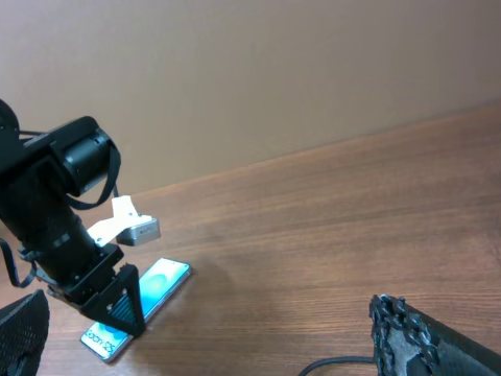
<question>The phone is how far from the camera?</question>
<answer>Around 0.374 m.</answer>
<question>From the wrist cam's point of view, where is the phone relative to the gripper's aim, horizontally and vertically?</question>
<answer>Left: 0.120 m; down: 0.239 m.</answer>
